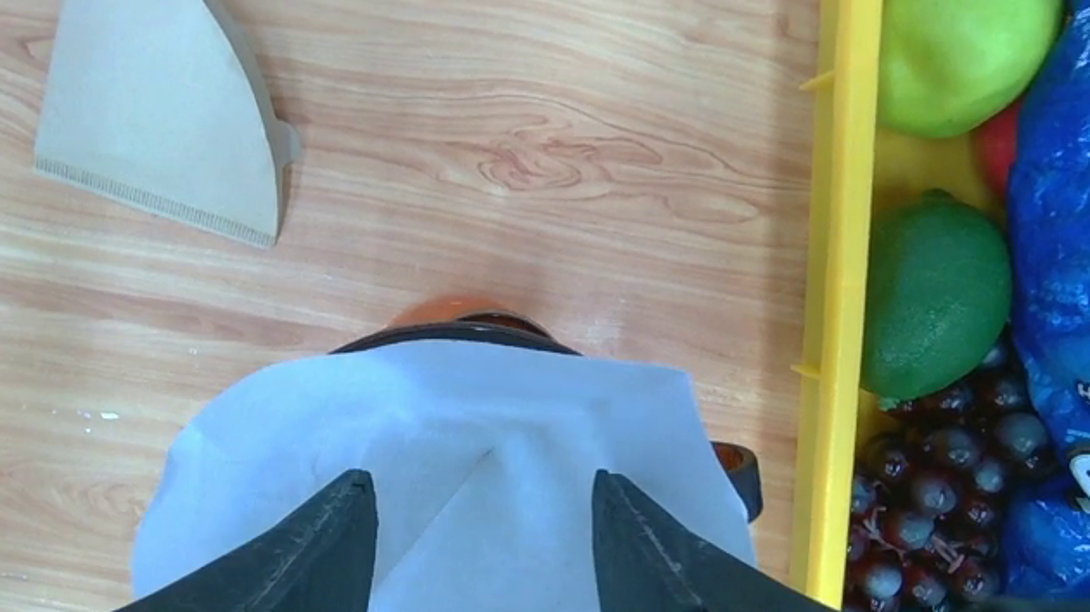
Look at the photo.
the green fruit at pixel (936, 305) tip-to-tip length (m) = 0.081
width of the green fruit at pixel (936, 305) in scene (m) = 0.053
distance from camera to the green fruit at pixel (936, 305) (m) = 0.288
